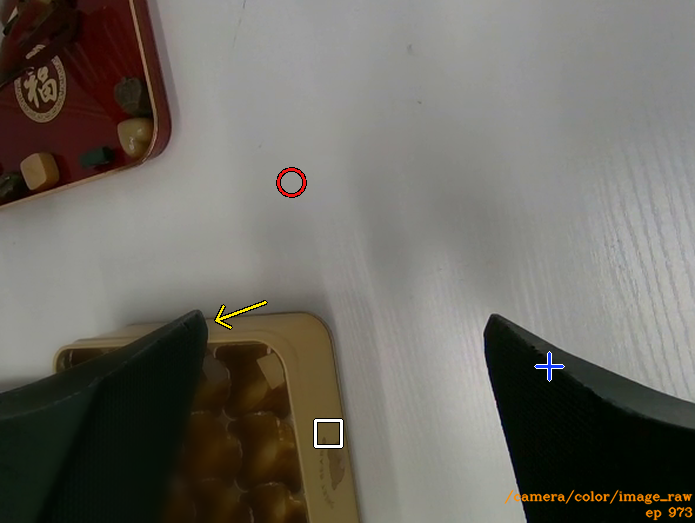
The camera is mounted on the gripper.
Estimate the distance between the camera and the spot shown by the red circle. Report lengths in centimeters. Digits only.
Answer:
28.3
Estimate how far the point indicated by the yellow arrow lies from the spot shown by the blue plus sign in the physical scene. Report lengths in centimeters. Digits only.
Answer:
24.7
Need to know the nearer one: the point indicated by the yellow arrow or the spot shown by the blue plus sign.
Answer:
spot shown by the blue plus sign
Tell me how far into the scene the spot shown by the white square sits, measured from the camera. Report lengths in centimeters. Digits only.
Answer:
26.9
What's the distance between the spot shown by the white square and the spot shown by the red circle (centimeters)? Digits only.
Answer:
15.2
